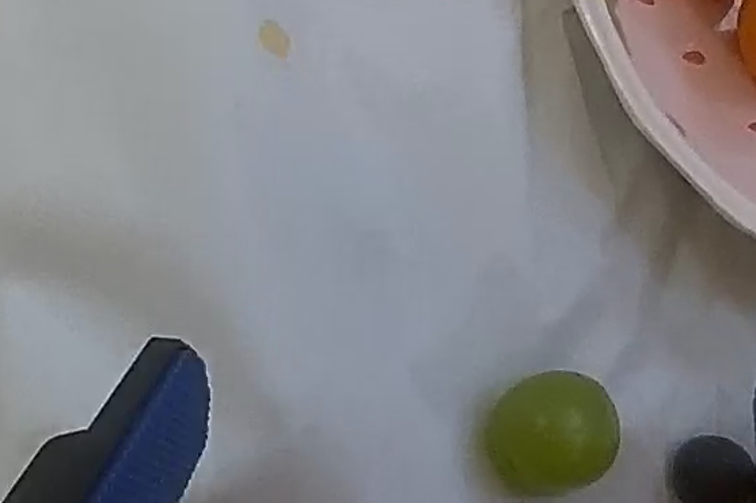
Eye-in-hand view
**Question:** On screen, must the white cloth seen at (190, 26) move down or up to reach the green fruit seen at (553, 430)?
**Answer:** down

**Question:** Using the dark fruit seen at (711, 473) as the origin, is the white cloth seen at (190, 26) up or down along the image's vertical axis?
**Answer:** up

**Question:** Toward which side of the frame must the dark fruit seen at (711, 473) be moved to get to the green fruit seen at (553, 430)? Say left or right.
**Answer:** left

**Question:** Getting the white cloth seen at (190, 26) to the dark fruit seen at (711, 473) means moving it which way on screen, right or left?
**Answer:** right

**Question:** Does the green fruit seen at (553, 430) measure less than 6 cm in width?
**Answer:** yes

